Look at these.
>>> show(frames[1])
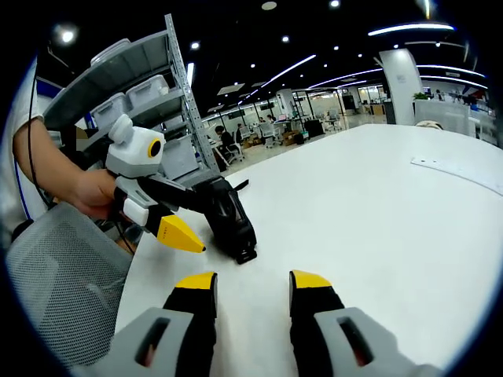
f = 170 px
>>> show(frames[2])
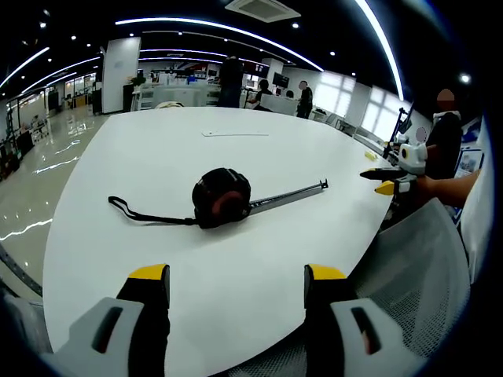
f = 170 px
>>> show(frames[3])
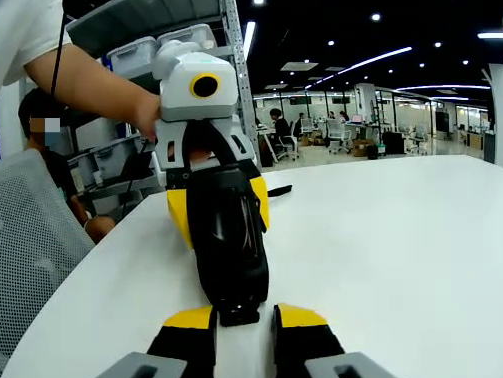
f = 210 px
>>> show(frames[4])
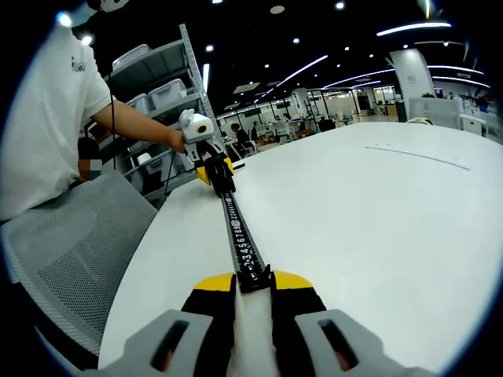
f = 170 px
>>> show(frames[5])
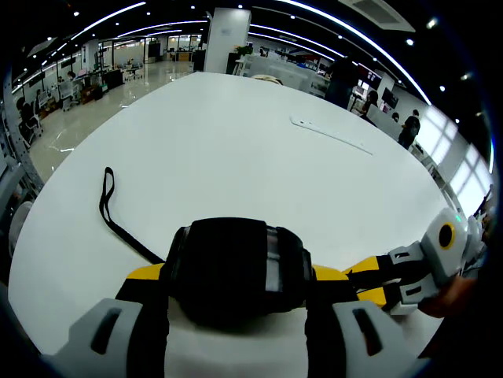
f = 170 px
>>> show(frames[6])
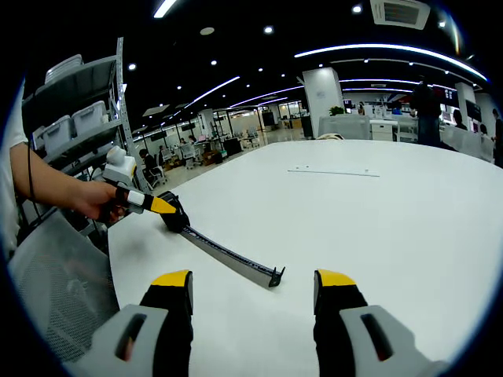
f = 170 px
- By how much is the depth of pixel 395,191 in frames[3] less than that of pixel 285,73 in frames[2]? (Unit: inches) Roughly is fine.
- 224 inches.
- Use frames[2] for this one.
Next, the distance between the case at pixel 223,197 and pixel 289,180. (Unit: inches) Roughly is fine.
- 10 inches.
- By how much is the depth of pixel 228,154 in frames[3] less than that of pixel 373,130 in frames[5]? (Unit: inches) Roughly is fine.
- 20 inches.
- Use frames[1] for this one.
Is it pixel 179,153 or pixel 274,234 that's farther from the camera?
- Pixel 179,153.
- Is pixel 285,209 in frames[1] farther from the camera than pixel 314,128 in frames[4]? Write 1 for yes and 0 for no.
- 0
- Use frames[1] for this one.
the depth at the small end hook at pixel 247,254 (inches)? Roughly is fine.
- 7 inches.
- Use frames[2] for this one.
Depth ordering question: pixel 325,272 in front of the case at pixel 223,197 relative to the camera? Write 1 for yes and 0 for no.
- 1
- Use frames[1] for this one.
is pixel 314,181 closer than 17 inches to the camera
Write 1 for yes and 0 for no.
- 1
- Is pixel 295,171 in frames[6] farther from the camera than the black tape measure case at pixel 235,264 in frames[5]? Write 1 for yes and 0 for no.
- 1
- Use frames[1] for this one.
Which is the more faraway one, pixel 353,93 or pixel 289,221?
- Pixel 353,93.
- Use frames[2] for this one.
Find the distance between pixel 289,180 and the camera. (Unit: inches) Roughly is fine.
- 16 inches.
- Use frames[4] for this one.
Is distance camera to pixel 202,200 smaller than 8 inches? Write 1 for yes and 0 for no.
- 0
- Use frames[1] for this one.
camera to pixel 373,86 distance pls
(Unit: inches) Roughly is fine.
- 159 inches.
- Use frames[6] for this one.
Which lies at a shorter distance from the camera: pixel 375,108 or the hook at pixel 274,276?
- The hook at pixel 274,276.
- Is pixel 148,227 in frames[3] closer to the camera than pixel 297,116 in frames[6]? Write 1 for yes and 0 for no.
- 1
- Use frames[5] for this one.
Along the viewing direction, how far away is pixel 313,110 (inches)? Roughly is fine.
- 21 inches.
